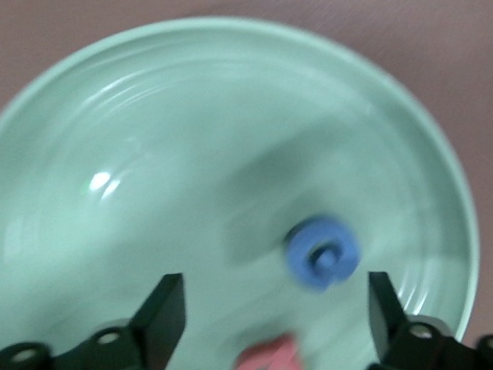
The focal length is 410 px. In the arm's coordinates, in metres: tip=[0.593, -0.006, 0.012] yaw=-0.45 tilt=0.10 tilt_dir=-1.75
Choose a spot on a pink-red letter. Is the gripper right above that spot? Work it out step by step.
Pink-red letter: pixel (266, 364)
Spot straight below the gripper: (276, 268)
Offset right in the image ≈ -0.005 m
Offset up in the image ≈ -0.047 m
Image right, in the arm's axes = (cos(yaw), sin(yaw)) = (cos(-0.45), sin(-0.45)) = (0.900, -0.435)
Image up, in the arm's axes = (-sin(yaw), cos(yaw)) = (0.435, 0.900)
Move = offset right × image right + offset up × image up = -0.005 × (0.900, -0.435) + (-0.047) × (0.435, 0.900) = (-0.025, -0.040) m
Goal = tip + move = (0.593, -0.006) + (-0.025, -0.040) = (0.568, -0.046) m
Distance to move = √((-0.025)² + (-0.040)²) = 0.047 m
Lined up (within 0.02 m)? 0.047 ≥ 0.02, so no
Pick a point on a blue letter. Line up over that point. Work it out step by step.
Blue letter: pixel (322, 254)
Spot straight below the gripper: (276, 268)
Offset right in the image ≈ 0.020 m
Offset up in the image ≈ 0.010 m
Image right, in the arm's axes = (cos(yaw), sin(yaw)) = (cos(-0.45), sin(-0.45)) = (0.900, -0.435)
Image up, in the arm's axes = (-sin(yaw), cos(yaw)) = (0.435, 0.900)
Move = offset right × image right + offset up × image up = 0.020 × (0.900, -0.435) + 0.010 × (0.435, 0.900) = (0.022, 0.000) m
Goal = tip + move = (0.593, -0.006) + (0.022, 0.000) = (0.615, -0.006) m
Distance to move = √(0.022² + 0.000²) = 0.022 m
Lined up before moving (within 0.02 m)? 0.022 ≥ 0.02, so no
